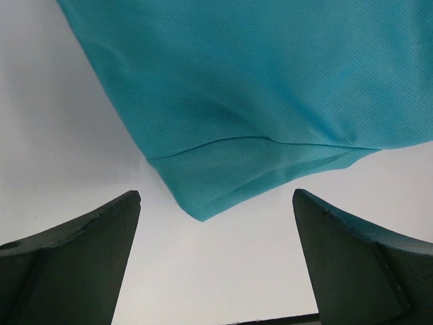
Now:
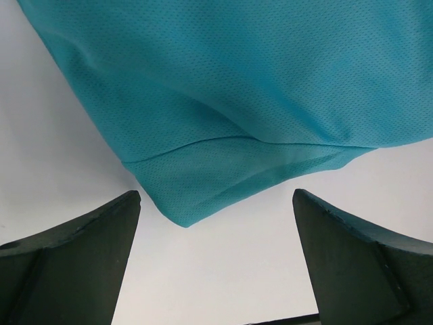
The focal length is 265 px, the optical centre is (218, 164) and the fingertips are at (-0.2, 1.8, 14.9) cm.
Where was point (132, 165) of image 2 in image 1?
[156, 161]
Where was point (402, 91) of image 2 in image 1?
[404, 97]
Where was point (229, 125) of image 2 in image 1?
[246, 126]
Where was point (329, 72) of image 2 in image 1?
[337, 79]
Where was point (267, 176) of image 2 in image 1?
[278, 175]
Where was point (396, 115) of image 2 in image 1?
[399, 119]
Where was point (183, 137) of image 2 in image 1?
[204, 136]
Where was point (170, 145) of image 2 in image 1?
[192, 143]
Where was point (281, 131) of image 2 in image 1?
[293, 131]
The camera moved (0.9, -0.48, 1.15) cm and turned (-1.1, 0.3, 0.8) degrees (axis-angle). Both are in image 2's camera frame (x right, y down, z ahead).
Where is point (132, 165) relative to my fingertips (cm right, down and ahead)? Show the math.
Match in image 1: (156, 161)
Lens distortion: small
Without the rotation = (156, 161) rotated by (1.1, -0.3, -0.8) degrees = (154, 157)
Disparity in x = 154 − 132 = 22 px
Pixels from centre = 154 − 218 = -64 px
Depth = (focal length × move right − pixels from centre × move ahead) / disparity = (265 × 0.9 − (-64) × 1.15) / 22 = (238.5 − (-73.6)) / 22 = 312.1 / 22 = 14.2 cm
Right of the camera = (x − centre x) × depth / focal length = (132 − 218) × 14.2 / 265 = -4.6 cm
Down from the camera = (y − centre y) × depth / focal length = (165 − 164) × 14.2 / 265 = 0.1 cm
From the fingertips = (right, down, depth) − fingertips = (-4.6, 0.1, 14.2) − (-0.2, 1.8, 14.9) = (-4.4, -1.7, -0.7) cm
Would the fingertips close on that exact spot? maybe
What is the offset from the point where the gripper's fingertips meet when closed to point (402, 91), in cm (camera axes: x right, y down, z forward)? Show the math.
Match in image 1: (404, 97)
Lens distortion: small
Without the rotation = (404, 97) rotated by (1.1, -0.3, -0.8) degrees = (402, 89)
Disparity in y = 89 − 91 = -2 px, too small to triangulate
Estimated depth ≈ 14.3 cm
Right of the camera = (x − centre x) × depth / focal length = (402 − 218) × 14.3 / 265 = 9.9 cm
Down from the camera = (y − centre y) × depth / focal length = (91 − 164) × 14.3 / 265 = -3.9 cm
From the fingertips = (right, down, depth) − fingertips = (9.9, -3.9, 14.3) − (-0.2, 1.8, 14.9) = (10.1, -5.7, -0.6) cm
Would the fingertips close on that exact spot? no
